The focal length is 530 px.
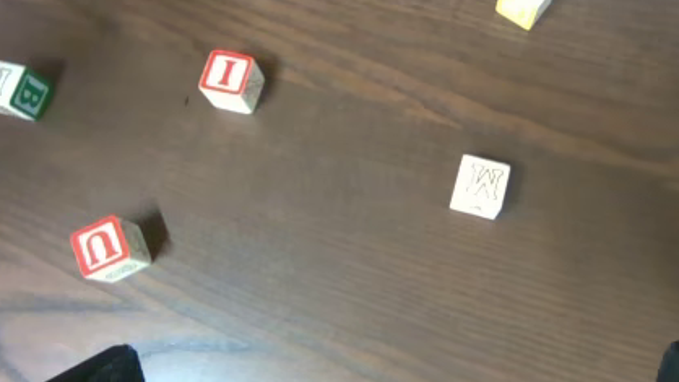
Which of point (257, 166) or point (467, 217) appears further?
point (257, 166)

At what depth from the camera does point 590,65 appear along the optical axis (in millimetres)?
360

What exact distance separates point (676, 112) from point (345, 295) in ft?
0.850

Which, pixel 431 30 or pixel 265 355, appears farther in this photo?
pixel 431 30

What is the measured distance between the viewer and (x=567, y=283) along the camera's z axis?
322mm

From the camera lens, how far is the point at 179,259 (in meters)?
0.361

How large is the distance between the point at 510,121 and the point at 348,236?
137 millimetres

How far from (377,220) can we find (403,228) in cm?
1.8

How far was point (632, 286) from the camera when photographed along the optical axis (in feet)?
1.037

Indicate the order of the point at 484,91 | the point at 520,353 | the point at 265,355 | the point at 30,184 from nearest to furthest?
the point at 520,353 < the point at 265,355 < the point at 484,91 < the point at 30,184

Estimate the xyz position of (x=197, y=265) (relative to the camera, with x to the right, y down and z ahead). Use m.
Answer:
(-0.092, 0.049, 0.358)

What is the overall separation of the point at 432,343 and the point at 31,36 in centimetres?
37.5

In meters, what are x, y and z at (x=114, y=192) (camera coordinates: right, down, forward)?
(-0.154, 0.001, 0.381)

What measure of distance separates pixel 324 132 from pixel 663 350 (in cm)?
26.0

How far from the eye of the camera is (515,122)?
356 millimetres

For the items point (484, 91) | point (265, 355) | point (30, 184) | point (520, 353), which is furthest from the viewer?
point (30, 184)

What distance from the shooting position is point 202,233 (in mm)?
364

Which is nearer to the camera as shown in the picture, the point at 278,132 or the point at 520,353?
the point at 520,353

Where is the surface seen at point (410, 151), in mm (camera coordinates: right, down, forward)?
(49, -27, 360)

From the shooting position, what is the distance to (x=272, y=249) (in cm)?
35.4

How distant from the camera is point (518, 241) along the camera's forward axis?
0.334 m

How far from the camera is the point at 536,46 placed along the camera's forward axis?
36.9 centimetres

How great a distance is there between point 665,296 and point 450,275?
0.445 ft
